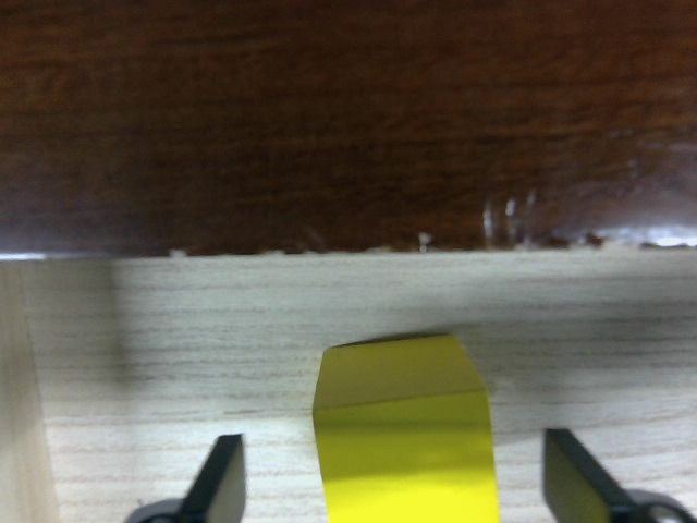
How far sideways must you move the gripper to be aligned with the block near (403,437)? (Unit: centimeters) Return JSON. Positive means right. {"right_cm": 0.1}
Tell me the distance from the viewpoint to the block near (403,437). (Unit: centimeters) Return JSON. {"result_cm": 13.1}
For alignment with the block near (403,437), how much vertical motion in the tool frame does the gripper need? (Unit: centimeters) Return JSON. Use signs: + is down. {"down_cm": -1.6}
